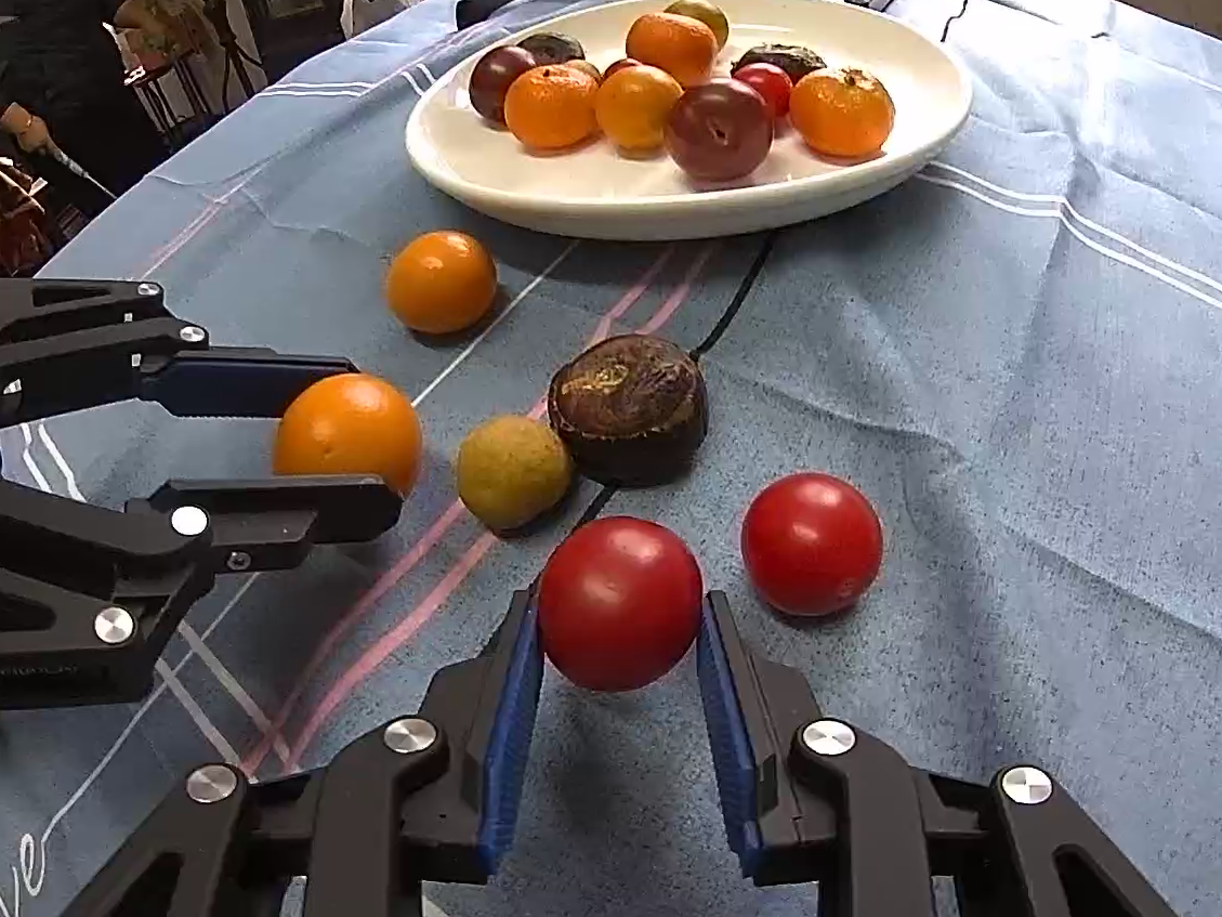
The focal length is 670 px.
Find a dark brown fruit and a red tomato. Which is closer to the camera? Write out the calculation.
Dark brown fruit: pixel (629, 407), depth ≈ 16.0 cm
Red tomato: pixel (620, 602), depth ≈ 10.8 cm
Comparison: 10.8 < 16.0
Answer: red tomato
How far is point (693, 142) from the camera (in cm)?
22.2
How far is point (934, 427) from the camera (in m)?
0.152
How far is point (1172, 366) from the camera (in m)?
0.160
